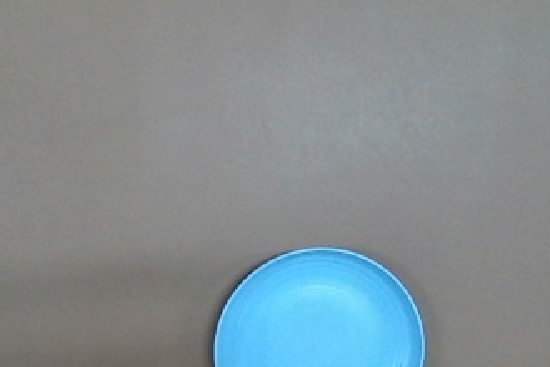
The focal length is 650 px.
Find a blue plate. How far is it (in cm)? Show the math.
Pixel: (319, 349)
Edge pixels: (215, 350), (424, 350)
Apparent size = 424 - 215 = 209 px
True size: about 19.6 cm
Distance = focal length * true size / apparent size = 650 * 19.6 / 209 = 61.0 cm
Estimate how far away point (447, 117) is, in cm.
59.8
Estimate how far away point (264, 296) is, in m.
0.614
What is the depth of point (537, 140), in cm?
60.2
